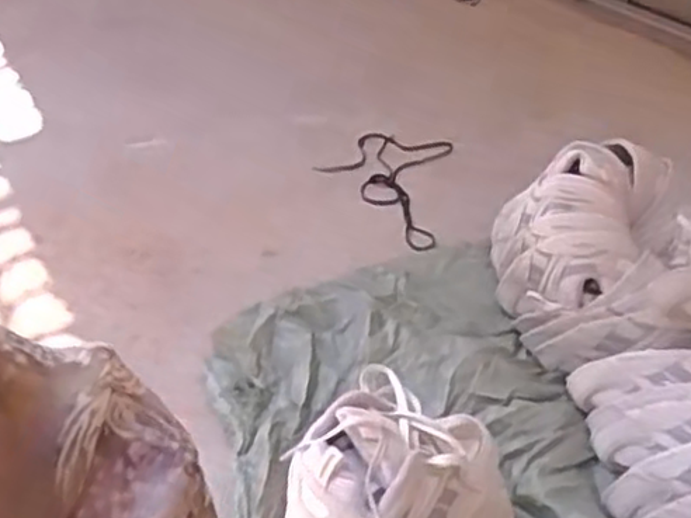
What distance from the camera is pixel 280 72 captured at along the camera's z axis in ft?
6.70

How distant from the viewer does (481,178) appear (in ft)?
4.90

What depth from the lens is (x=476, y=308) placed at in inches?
46.54

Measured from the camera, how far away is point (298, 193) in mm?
1569

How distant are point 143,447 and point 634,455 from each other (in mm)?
723

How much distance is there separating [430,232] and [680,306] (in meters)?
0.53

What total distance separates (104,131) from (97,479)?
162.3 centimetres

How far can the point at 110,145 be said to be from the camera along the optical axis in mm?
1740

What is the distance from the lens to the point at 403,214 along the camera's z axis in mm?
1437

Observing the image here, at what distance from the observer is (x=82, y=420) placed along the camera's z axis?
28.1cm

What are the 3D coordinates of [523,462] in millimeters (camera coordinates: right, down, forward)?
(189, 214, 955)

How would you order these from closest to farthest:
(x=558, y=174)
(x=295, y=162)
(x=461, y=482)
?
(x=461, y=482) < (x=558, y=174) < (x=295, y=162)

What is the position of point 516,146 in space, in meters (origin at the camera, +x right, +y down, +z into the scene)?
(0.308, -0.203, 1.592)

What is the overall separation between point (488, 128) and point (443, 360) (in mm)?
820

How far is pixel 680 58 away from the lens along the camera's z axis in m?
1.82

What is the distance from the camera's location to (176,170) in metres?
1.68

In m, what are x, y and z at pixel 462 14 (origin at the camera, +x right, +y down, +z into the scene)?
(0.304, -0.633, 2.273)

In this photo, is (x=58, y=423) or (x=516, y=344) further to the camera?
(x=516, y=344)

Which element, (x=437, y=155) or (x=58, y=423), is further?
(x=437, y=155)

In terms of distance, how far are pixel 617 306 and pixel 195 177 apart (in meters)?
0.90

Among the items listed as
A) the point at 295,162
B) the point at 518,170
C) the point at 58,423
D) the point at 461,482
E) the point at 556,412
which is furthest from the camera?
the point at 295,162

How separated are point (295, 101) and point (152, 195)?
1.590 ft
